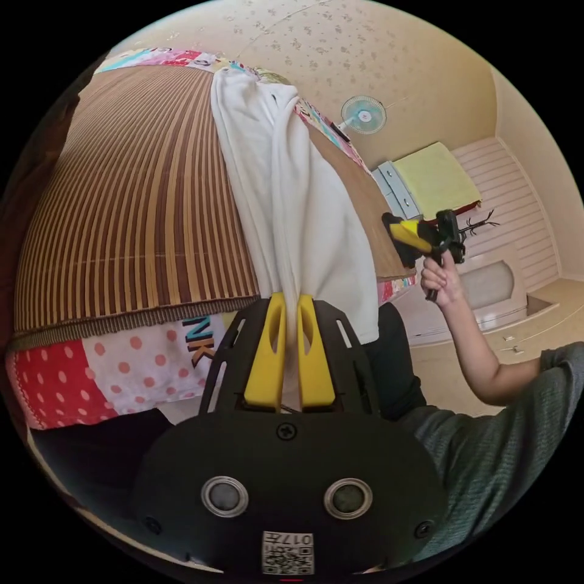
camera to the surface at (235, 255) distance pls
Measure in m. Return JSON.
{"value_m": 0.209}
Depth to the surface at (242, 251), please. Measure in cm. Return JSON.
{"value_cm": 21.7}
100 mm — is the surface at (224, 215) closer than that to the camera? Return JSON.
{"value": false}
